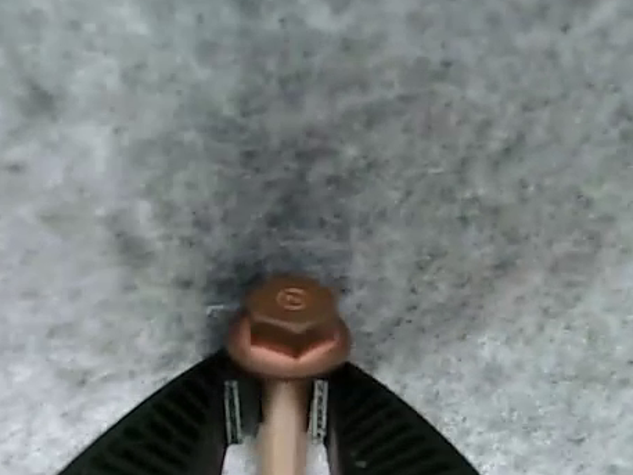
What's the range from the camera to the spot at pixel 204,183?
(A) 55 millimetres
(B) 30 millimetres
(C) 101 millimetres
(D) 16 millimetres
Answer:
C
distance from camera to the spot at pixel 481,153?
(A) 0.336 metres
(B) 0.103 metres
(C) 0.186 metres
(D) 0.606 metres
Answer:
B
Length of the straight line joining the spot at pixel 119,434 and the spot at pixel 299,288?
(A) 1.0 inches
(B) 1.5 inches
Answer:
B
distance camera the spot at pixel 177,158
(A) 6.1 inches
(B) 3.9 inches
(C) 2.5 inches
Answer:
B
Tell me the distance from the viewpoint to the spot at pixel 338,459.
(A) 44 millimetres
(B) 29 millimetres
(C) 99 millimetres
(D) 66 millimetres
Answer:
C
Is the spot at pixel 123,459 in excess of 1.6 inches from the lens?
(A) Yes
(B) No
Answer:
A
